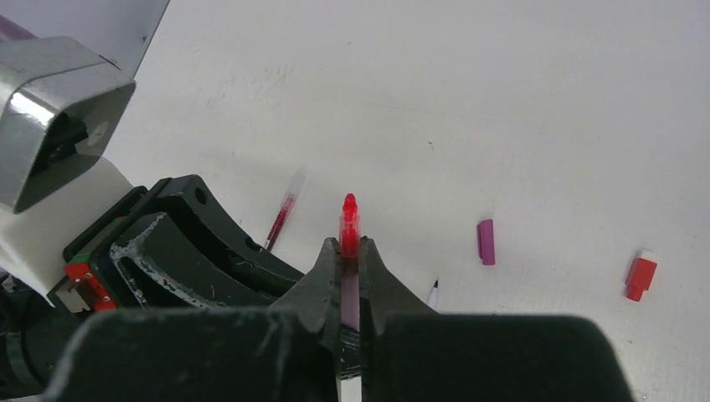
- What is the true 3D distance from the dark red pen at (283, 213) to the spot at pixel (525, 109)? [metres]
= 0.279
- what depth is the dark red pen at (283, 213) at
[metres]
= 0.412
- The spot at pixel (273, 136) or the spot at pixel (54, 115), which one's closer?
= spot at pixel (54, 115)
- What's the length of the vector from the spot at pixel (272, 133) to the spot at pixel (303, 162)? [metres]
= 0.063
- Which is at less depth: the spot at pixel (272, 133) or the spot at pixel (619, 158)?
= spot at pixel (619, 158)
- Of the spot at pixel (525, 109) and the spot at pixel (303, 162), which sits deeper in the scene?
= spot at pixel (303, 162)
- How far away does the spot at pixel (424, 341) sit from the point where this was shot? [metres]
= 0.033
